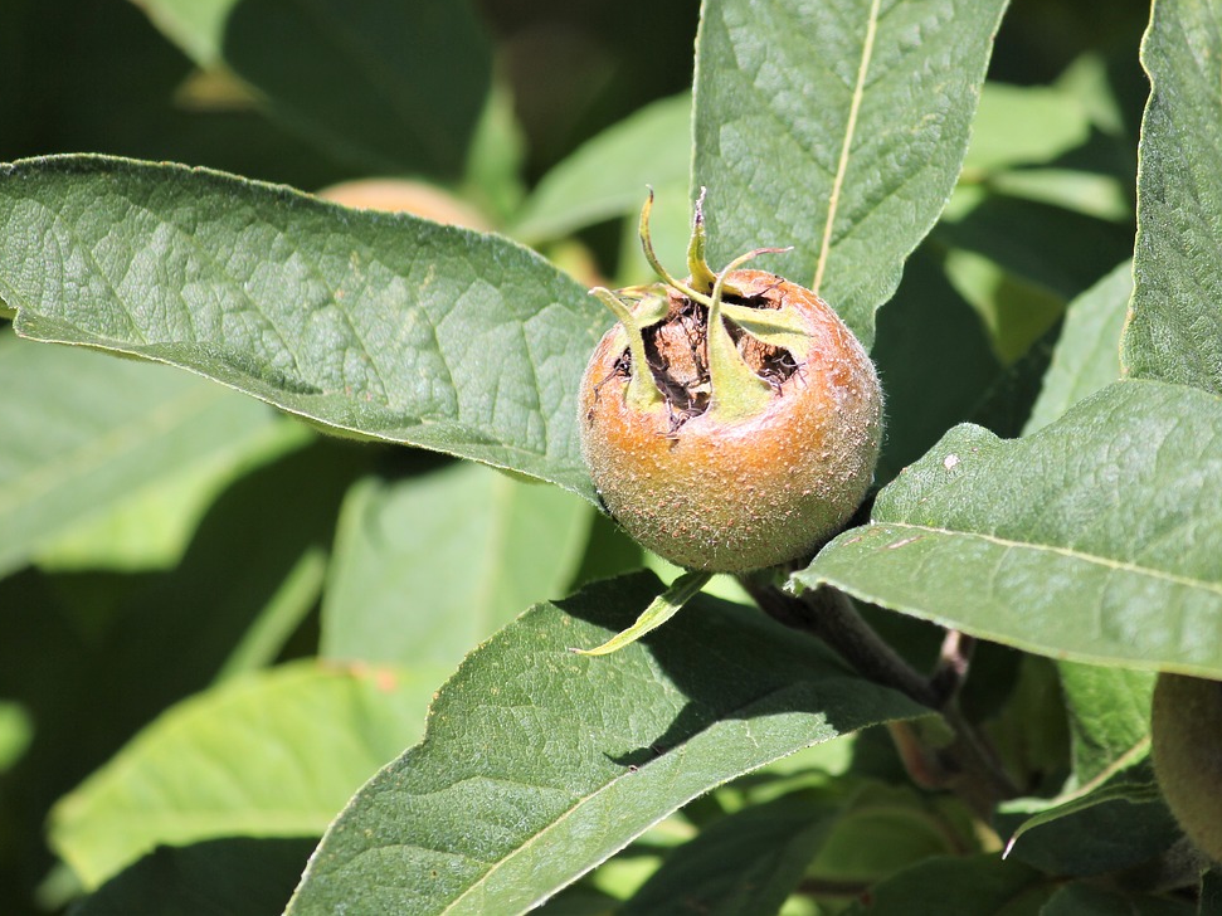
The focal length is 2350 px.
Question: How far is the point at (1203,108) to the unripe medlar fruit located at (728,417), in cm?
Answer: 7.4cm

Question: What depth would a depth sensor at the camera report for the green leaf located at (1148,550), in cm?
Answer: 23.1cm

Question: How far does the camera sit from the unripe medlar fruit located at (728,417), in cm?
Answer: 24.9cm

